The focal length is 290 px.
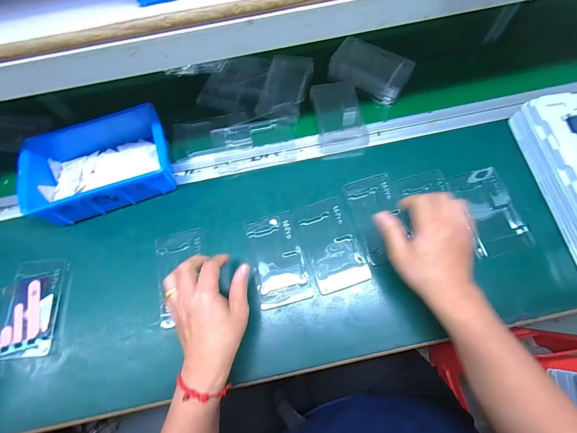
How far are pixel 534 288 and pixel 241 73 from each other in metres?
0.560

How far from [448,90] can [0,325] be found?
99.8cm

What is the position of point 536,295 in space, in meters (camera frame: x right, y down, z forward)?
(0.336, 0.107, 0.396)

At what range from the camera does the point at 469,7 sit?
0.325m

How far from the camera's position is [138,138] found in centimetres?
49.6

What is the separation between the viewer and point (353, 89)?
49.9cm

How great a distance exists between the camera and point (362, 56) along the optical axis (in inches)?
20.01

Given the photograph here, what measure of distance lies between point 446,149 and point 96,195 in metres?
0.546

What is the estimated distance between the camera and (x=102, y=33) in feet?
0.914

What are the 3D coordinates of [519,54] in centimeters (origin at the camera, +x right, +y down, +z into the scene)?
(59.2, -41.6, 75.4)

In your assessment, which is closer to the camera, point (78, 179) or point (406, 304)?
point (406, 304)

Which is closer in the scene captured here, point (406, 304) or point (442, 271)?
point (442, 271)

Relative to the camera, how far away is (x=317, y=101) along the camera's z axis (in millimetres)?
498

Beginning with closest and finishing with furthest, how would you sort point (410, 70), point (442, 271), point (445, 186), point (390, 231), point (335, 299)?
point (442, 271), point (390, 231), point (335, 299), point (445, 186), point (410, 70)

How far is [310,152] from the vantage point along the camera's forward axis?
0.478 meters

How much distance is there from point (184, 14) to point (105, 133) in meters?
0.285

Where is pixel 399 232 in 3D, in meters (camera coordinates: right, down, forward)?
(0.132, 0.019, 0.349)

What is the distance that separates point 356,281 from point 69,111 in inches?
30.55

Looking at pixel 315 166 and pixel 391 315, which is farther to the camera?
pixel 315 166

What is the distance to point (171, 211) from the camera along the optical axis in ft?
1.485

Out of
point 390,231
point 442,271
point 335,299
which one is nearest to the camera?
point 442,271

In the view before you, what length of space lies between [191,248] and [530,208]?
1.700 feet

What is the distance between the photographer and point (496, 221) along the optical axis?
1.403ft
